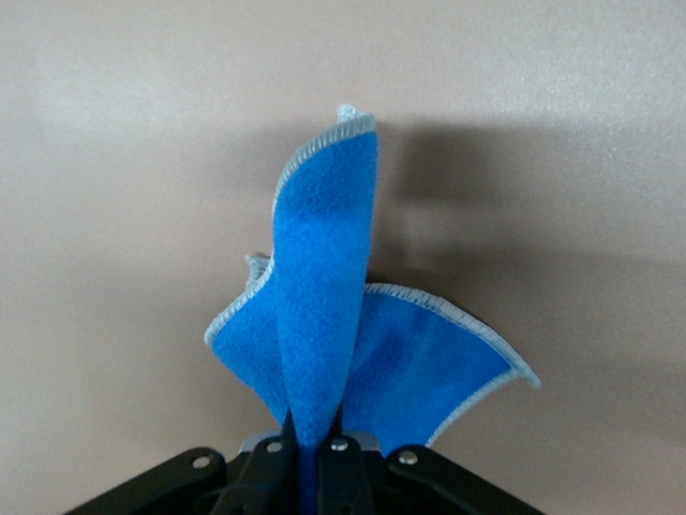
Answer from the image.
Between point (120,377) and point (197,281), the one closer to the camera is point (197,281).
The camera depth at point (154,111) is 0.221m.
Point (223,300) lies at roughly 0.239m from the camera.
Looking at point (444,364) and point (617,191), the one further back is point (444,364).
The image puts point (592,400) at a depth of 0.182m.
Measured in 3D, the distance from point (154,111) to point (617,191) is 0.223m.
